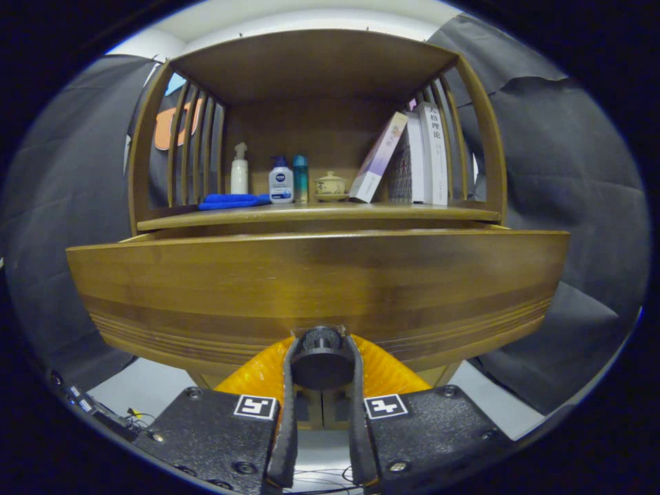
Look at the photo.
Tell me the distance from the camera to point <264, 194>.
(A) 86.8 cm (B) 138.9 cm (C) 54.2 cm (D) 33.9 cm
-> C
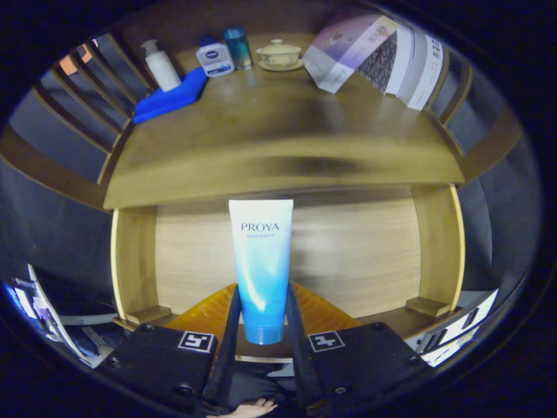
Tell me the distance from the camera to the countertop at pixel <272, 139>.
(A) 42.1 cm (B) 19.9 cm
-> B
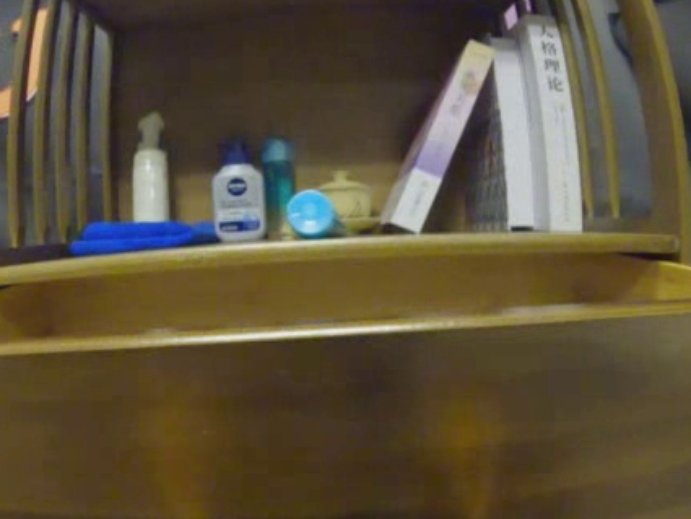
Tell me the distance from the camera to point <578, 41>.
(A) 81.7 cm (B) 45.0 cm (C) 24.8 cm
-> B
